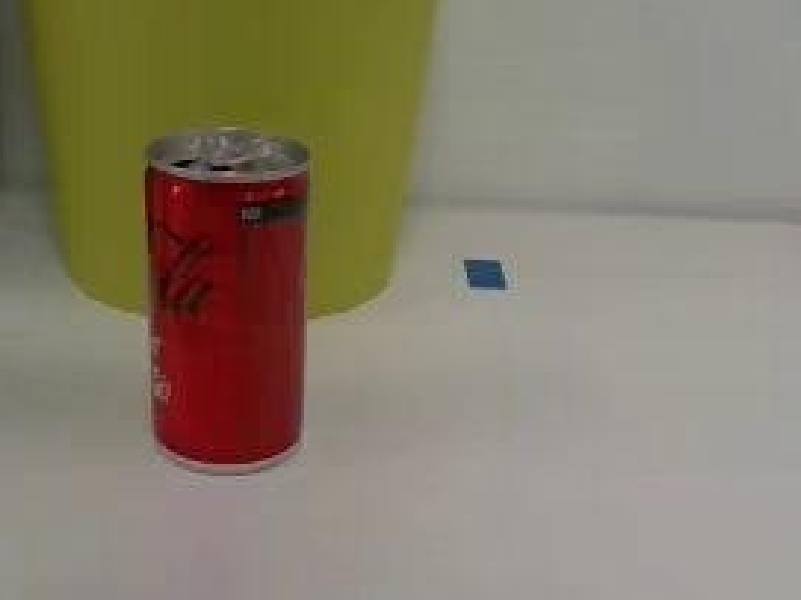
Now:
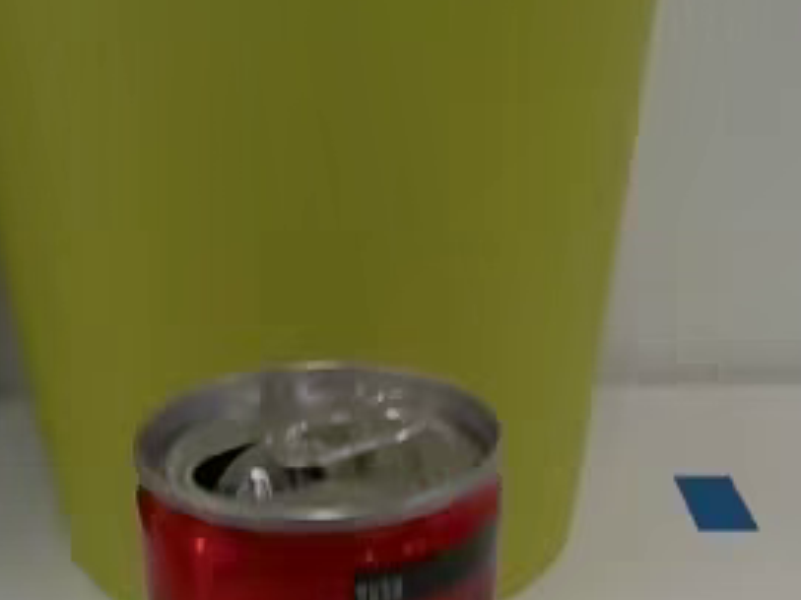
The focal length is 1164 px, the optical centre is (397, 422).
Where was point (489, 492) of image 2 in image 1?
[301, 178]
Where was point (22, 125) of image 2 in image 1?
out of view
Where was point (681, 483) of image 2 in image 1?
[467, 263]
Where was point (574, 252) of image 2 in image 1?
[386, 96]
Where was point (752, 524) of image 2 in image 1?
[504, 284]
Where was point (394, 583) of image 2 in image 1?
[258, 210]
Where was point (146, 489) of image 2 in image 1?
[151, 168]
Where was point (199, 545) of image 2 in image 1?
[175, 189]
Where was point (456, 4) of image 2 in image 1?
out of view
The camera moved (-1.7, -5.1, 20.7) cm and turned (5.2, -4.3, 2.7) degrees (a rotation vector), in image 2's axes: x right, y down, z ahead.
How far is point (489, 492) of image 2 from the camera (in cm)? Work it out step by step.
Same point in image 1: (301, 178)
Lens distortion: small
Without the rotation = (301, 178) rotated by (-5.2, 4.3, -2.7) degrees = (381, 290)
Parallax in y = 290 − 492 = -202 px
Pixels from centre = 290 − 422 = -132 px
Depth = (focal length × move down − pixels from centre × move ahead) ÷ parallax = (1164 × (-5.1) − (-132) × 20.7) ÷ (-202) = (-5936.4 − (-2732.4)) ÷ (-202) = -3204 ÷ (-202) = 15.9 cm
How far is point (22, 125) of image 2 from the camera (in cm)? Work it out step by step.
Same point in image 1: out of view, so can't triangulate
Depth by eye ≈ 25.7 cm
